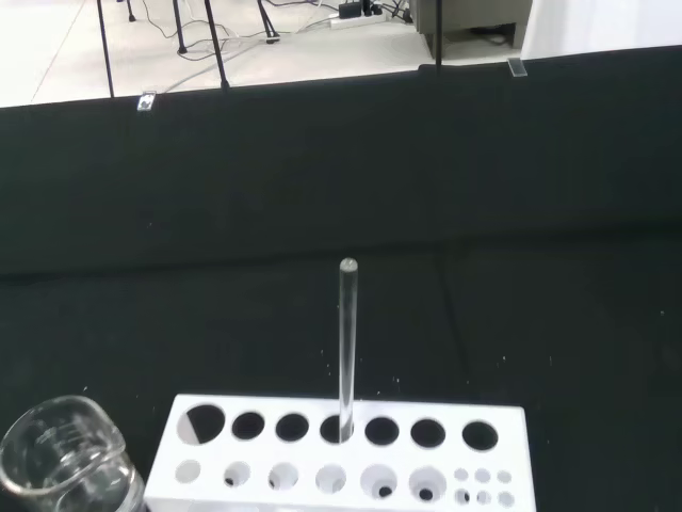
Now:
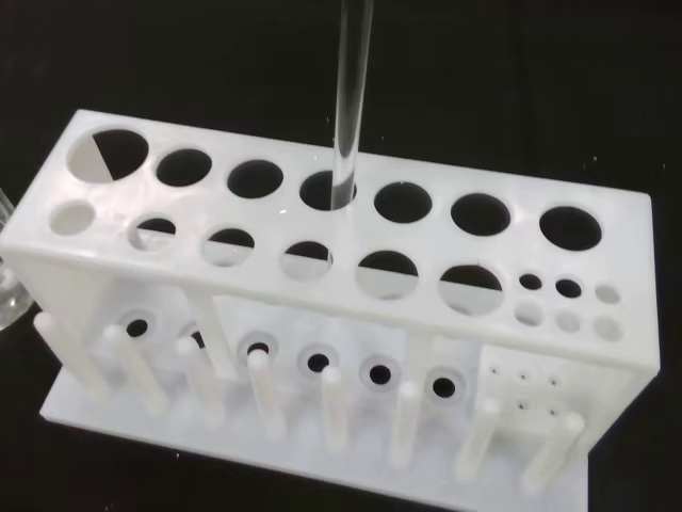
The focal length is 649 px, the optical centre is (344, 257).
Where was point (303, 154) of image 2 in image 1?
[319, 405]
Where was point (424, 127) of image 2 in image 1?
[390, 347]
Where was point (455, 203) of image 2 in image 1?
[412, 427]
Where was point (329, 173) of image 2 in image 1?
[337, 417]
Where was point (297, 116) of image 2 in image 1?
[303, 350]
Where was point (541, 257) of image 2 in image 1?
[465, 457]
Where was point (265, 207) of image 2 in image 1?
[301, 446]
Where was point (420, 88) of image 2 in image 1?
[383, 317]
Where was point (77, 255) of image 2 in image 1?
[195, 495]
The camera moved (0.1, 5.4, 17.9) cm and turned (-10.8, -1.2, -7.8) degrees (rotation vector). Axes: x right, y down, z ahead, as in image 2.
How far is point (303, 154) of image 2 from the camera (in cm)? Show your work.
In image 1: (319, 405)
Lens distortion: small
Corrected for the turn = (319, 405) rotated by (10.8, 1.2, 7.8) degrees = (322, 277)
Disparity in y = 277 − 154 = 123 px
Pixels from centre = 277 − 257 = 20 px
Depth = (focal length × move down − pixels from centre × move ahead) ÷ disparity = (649 × 5.4 − 20 × 17.9) ÷ 123 = (3504.6 − 358) ÷ 123 = 3146.6 ÷ 123 = 25.6 cm
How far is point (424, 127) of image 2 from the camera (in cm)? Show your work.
In image 1: (390, 347)
Lens distortion: small
Corrected for the turn = (390, 347) rotated by (10.8, 1.2, 7.8) degrees = (399, 231)
Disparity in y = 231 − 127 = 104 px
Pixels from centre = 231 − 257 = -26 px
Depth = (focal length × move down − pixels from centre × move ahead) ÷ disparity = (649 × 5.4 − (-26) × 17.9) ÷ 104 = (3504.6 − (-465.4)) ÷ 104 = 3970 ÷ 104 = 38.2 cm
